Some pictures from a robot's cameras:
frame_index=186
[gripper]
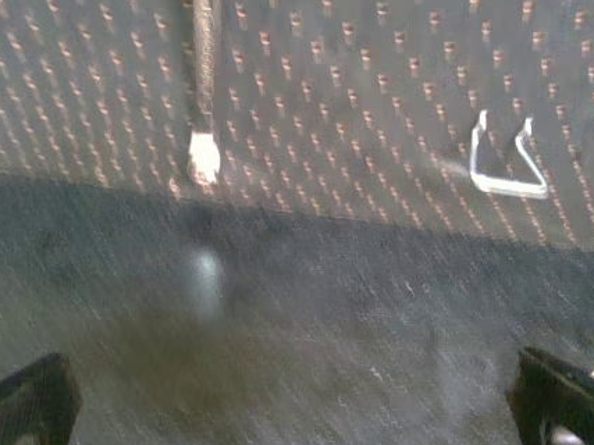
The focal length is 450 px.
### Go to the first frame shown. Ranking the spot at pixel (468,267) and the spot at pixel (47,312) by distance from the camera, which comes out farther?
spot at pixel (468,267)

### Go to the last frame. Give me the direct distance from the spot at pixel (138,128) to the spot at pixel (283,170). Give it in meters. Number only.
0.099

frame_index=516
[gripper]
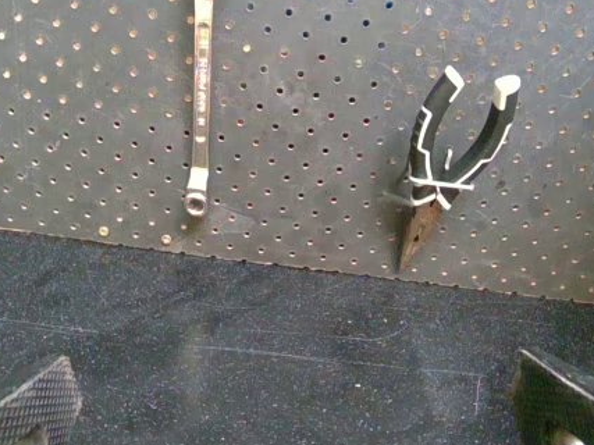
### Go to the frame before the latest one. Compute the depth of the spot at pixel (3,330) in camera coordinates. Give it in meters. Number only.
0.270

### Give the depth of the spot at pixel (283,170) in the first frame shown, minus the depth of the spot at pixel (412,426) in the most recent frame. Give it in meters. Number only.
0.042

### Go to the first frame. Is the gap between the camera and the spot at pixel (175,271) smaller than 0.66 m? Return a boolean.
True

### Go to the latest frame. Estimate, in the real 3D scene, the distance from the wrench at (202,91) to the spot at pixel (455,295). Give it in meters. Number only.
0.267

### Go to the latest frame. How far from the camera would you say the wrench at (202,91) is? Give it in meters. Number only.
0.319

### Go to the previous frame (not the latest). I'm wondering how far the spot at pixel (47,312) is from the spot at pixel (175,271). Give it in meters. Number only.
0.083

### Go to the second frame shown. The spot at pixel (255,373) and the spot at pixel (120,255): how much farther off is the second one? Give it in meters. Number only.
0.083

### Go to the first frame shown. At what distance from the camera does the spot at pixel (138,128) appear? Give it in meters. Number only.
0.284

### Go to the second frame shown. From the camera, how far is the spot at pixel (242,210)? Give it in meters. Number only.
0.366

